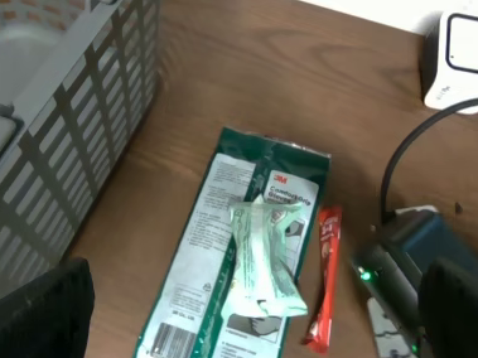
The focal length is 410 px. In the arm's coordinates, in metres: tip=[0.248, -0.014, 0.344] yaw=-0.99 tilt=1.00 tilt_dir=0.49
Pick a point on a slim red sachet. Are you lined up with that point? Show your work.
Slim red sachet: at (317, 339)
Going straight down, the gripper lands at: (195, 356)
Gap right in the image ≈ 0.117 m
Gap up in the image ≈ 0.016 m
Image right, in the arm's axes = (cos(yaw), sin(yaw)) = (cos(-0.99), sin(-0.99)) = (0.549, -0.836)
Image up, in the arm's axes = (-sin(yaw), cos(yaw)) = (0.836, 0.549)
Move = gap right × image right + gap up × image up = 0.117 × (0.549, -0.836) + 0.016 × (0.836, 0.549) = (0.078, -0.089) m
Goal = tip + move = (0.248, -0.014) + (0.078, -0.089) = (0.326, -0.103) m
Length of the move = √(0.078² + (-0.089)²) = 0.118 m
Lined up (within 0.02 m)? 0.118 ≥ 0.02, so no
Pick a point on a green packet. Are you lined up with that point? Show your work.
Green packet: at (260, 165)
Going straight down, the gripper lands at: (195, 356)
Gap right in the image ≈ 0.061 m
Gap up in the image ≈ 0.206 m
Image right, in the arm's axes = (cos(yaw), sin(yaw)) = (cos(-0.99), sin(-0.99)) = (0.549, -0.836)
Image up, in the arm's axes = (-sin(yaw), cos(yaw)) = (0.836, 0.549)
Move = gap right × image right + gap up × image up = 0.061 × (0.549, -0.836) + 0.206 × (0.836, 0.549) = (0.206, 0.062) m
Goal = tip + move = (0.248, -0.014) + (0.206, 0.062) = (0.454, 0.048) m
Length of the move = √(0.206² + 0.062²) = 0.215 m
Lined up (within 0.02 m)? 0.215 ≥ 0.02, so no
